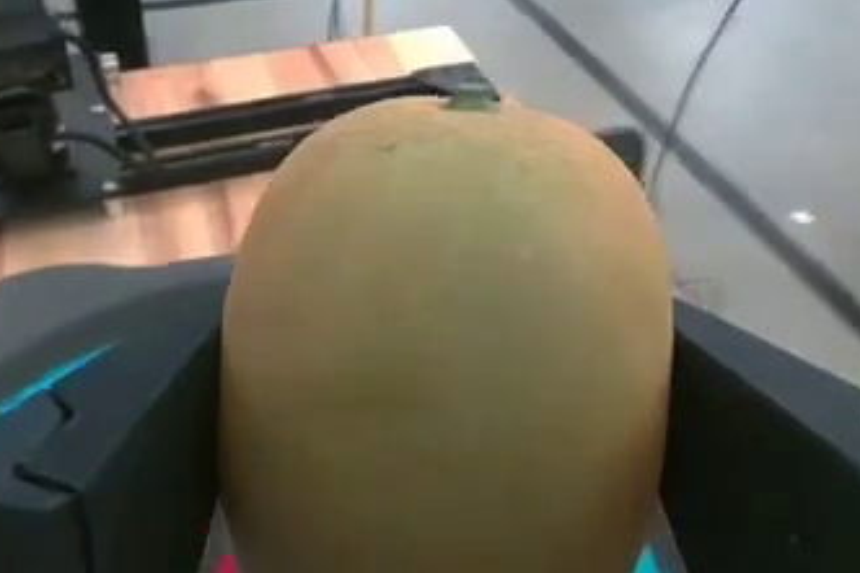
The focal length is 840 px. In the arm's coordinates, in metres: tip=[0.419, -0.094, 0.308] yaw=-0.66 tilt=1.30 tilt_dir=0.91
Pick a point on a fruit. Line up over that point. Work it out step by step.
Fruit: pixel (446, 385)
Where the gripper would land: (449, 317)
Offset right in the image ≈ -0.003 m
Offset up in the image ≈ -0.027 m
Image right, in the arm's axes = (cos(yaw), sin(yaw)) = (cos(-0.66), sin(-0.66)) = (0.790, -0.613)
Image up, in the arm's axes = (-sin(yaw), cos(yaw)) = (0.613, 0.790)
Move = offset right × image right + offset up × image up = -0.003 × (0.790, -0.613) + (-0.027) × (0.613, 0.790) = (-0.019, -0.019) m
Goal = tip + move = (0.419, -0.094) + (-0.019, -0.019) = (0.400, -0.113) m
Distance to move = √((-0.019)² + (-0.019)²) = 0.027 m
Already lined up (within 0.02 m)? 0.027 ≥ 0.02, so no
